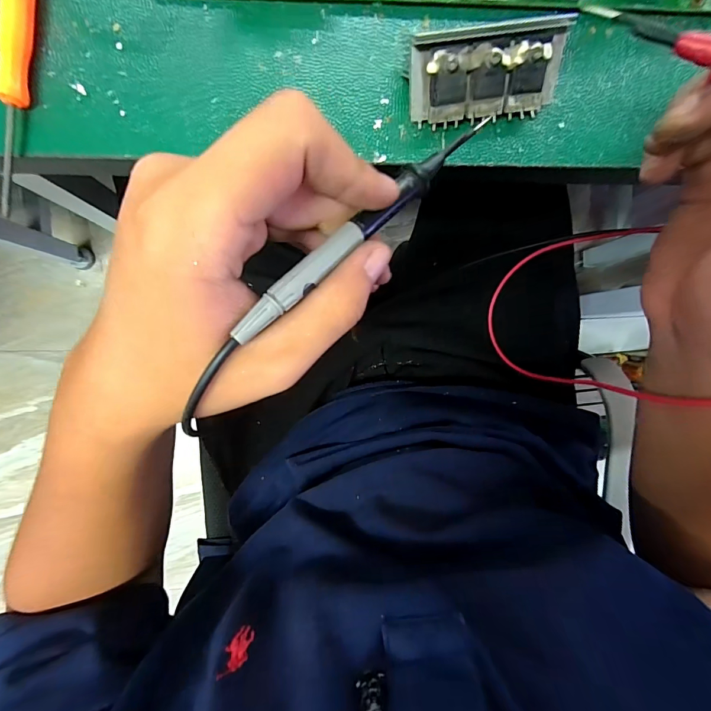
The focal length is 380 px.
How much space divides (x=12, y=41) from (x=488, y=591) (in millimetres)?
342

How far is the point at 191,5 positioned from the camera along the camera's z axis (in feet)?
0.579

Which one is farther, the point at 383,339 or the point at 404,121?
the point at 383,339

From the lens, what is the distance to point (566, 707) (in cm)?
14.9

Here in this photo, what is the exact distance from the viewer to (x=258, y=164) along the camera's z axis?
0.093 metres

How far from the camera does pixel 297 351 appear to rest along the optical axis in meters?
0.126

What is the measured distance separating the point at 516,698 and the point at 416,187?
0.673ft

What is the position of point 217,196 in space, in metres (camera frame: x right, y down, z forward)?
(-0.033, -0.038, 0.092)

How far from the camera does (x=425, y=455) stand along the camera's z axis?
293 millimetres

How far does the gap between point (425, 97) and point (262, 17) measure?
3.32 inches

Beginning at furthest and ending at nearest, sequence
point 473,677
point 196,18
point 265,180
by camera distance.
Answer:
point 196,18 → point 473,677 → point 265,180

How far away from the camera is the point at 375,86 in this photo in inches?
7.22

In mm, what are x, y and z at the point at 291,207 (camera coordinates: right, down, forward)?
(-20, -46, 119)

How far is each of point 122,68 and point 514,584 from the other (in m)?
0.327

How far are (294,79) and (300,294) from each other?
12.6 centimetres

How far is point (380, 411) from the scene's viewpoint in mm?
332

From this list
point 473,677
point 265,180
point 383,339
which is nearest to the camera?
point 265,180

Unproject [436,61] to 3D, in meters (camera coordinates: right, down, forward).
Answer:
(0.035, -0.125, 0.163)

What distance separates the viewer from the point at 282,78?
18.1 cm

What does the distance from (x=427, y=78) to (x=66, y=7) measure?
0.165 m

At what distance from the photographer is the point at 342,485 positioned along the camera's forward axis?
0.300 m

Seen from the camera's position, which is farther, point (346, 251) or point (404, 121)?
point (404, 121)
